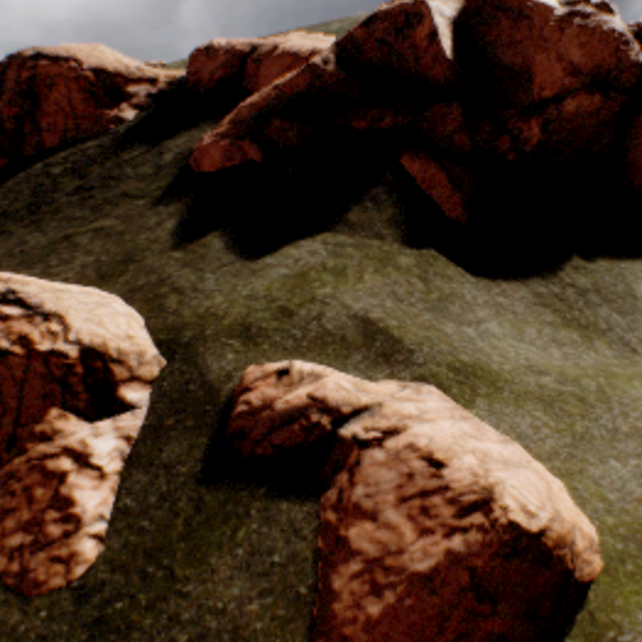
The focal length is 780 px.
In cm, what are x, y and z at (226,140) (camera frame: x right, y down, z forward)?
(-183, -373, 1633)

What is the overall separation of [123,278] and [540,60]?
919cm

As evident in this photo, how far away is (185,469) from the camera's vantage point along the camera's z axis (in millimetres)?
9674

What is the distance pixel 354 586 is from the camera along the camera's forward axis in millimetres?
7415

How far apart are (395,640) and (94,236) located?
11.3m

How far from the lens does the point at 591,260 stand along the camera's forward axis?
13.9 meters

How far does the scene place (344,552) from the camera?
781 cm

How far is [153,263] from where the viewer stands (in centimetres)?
1388

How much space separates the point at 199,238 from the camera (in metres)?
14.3

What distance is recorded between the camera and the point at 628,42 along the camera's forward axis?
15441 mm

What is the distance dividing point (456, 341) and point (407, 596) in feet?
15.6

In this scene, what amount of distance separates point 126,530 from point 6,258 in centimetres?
963

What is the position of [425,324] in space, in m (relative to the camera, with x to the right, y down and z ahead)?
(1.58, 0.03, 11.42)

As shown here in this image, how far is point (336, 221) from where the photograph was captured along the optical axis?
13978 millimetres

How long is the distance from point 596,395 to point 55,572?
6.98 m

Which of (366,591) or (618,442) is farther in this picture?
(618,442)

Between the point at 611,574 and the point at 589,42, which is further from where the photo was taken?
the point at 589,42

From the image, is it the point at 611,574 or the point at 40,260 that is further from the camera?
the point at 40,260

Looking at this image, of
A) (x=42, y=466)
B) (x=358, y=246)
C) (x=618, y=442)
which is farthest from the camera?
(x=358, y=246)

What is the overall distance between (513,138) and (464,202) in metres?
2.32

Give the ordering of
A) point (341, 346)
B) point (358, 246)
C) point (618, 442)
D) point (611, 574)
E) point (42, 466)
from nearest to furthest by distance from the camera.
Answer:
point (611, 574)
point (618, 442)
point (42, 466)
point (341, 346)
point (358, 246)

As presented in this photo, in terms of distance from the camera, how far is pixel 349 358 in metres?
10.8

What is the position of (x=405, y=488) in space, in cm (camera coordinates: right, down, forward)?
(90, 168, 796)
